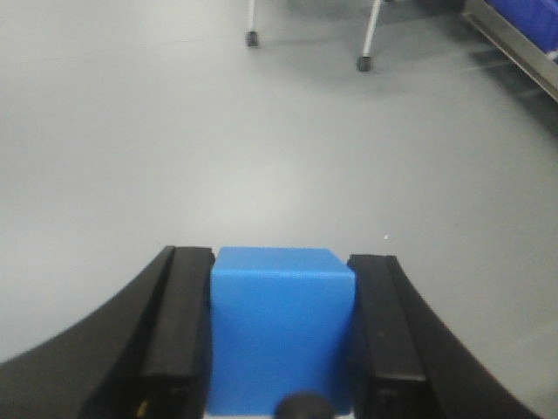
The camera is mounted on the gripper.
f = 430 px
Estimate depth: pixel column 537, row 72.
A. 303.7 centimetres
B. 142.7 centimetres
C. 646.3 centimetres
Answer: B
Looking at this photo, what's the depth of pixel column 143, row 398?
A. 12.6 centimetres
B. 8.8 centimetres
Answer: B
Range to pixel column 200, row 318?
A. 93.4 centimetres
B. 11.2 centimetres
C. 22.6 centimetres
D. 46.0 centimetres
Answer: B
Which has the lower depth value, pixel column 400, row 328 or pixel column 408, row 223?
A. pixel column 400, row 328
B. pixel column 408, row 223
Answer: A
Okay, pixel column 115, row 326 versus the light blue block near column 281, row 327: which one's closer to the camera?
A. the light blue block near column 281, row 327
B. pixel column 115, row 326
Answer: B
Estimate depth: pixel column 270, row 257.
A. 39.6 centimetres
B. 22.0 centimetres
Answer: B
